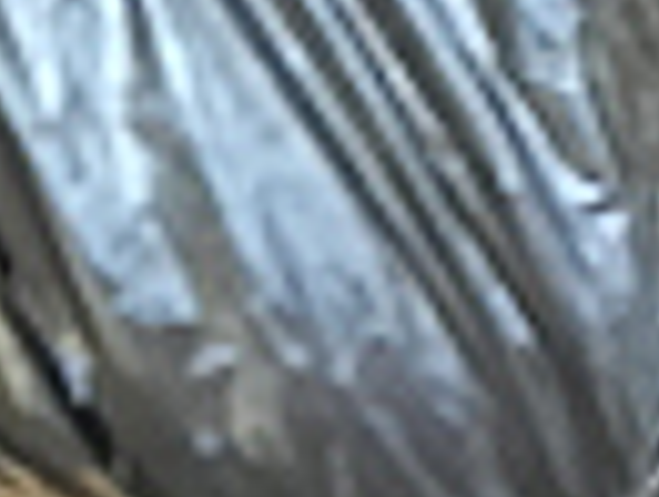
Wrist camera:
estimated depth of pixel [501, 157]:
13.0 cm.
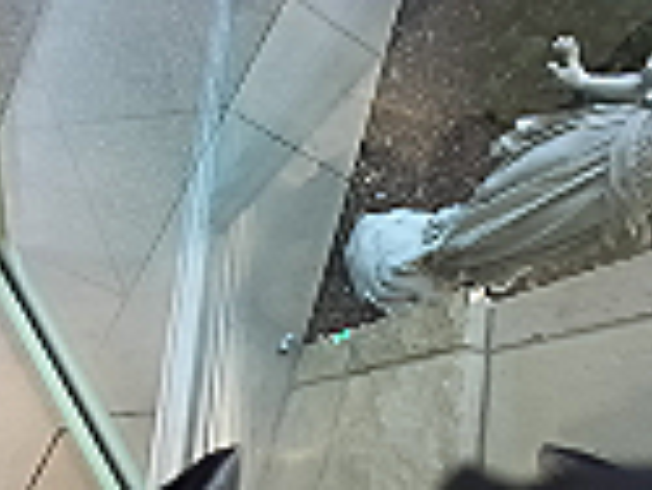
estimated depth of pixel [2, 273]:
121.6 cm.
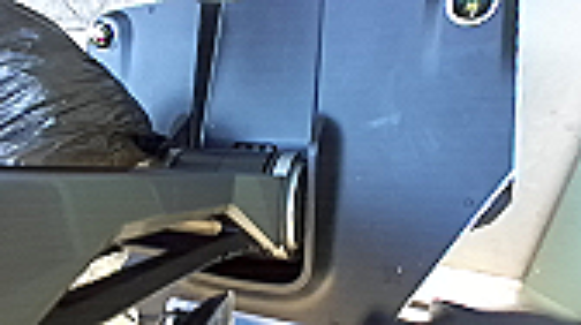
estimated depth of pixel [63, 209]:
12.6 cm.
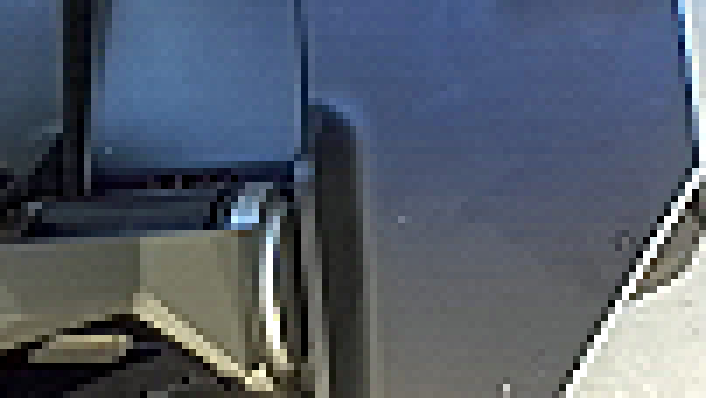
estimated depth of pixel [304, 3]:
40.8 cm.
